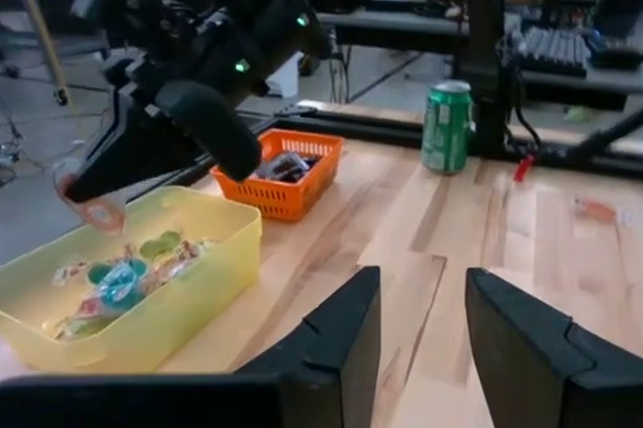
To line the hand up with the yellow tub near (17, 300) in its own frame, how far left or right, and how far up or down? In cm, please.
left: 29.3 centimetres and down: 12.0 centimetres
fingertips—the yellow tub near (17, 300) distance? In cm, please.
approx. 36.7 centimetres
